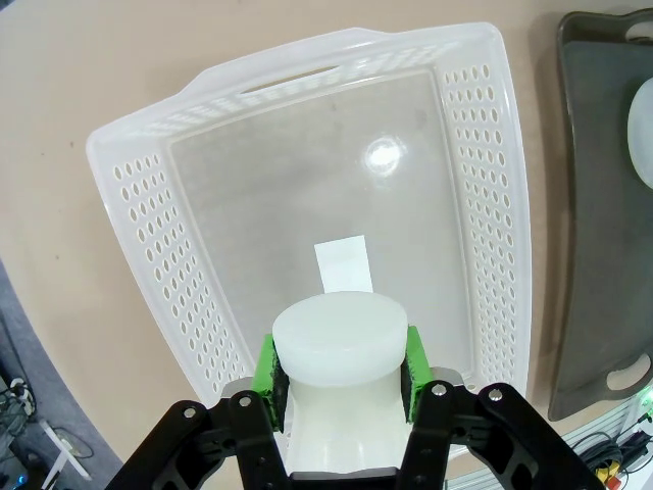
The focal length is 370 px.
Input: Does the flask seen at (x=341, y=341) or the basket floor seen at (x=307, y=174) sit farther from the camera? Use a full sentence.
Output: Between the flask seen at (x=341, y=341) and the basket floor seen at (x=307, y=174), the one lying at greater depth is the basket floor.
Input: How much is the distance from the basket floor seen at (x=307, y=174) to point (x=215, y=195)? Use a full sentence.
Output: Going straight from the basket floor seen at (x=307, y=174) to point (x=215, y=195) covers 6.3 centimetres.
Input: Which sits further from the lens, point (x=167, y=432) or point (x=104, y=98)? Use a full sentence.
Output: In this photo, of point (x=104, y=98) and point (x=167, y=432), the more distant one is point (x=104, y=98).
Input: Depth difference? point (x=24, y=382) vs. point (x=566, y=61). Tell me briefly.
Output: Depth-wise, point (x=24, y=382) exceeds point (x=566, y=61) by 119.7 centimetres.
